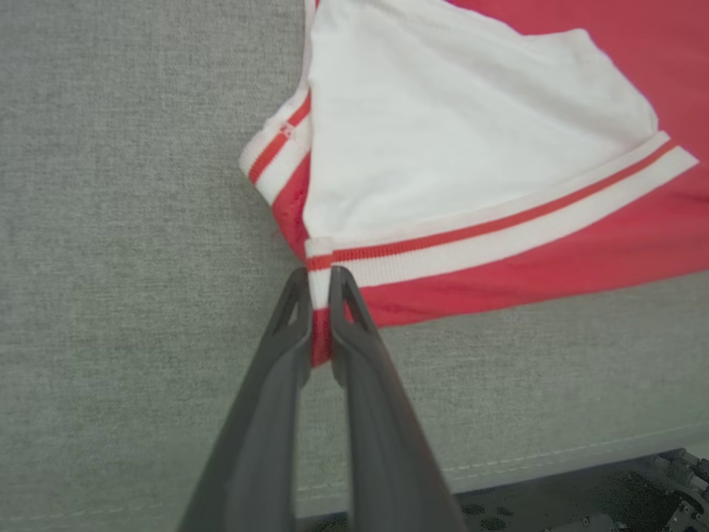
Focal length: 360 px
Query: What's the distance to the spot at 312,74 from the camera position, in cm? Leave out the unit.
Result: 12.6
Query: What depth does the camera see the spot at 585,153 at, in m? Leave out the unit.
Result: 0.158
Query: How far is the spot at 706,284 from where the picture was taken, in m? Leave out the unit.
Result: 0.174
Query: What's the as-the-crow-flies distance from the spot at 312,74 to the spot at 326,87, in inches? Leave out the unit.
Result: 0.3
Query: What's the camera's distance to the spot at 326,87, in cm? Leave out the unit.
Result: 12.7
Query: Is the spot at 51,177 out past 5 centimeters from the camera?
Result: Yes
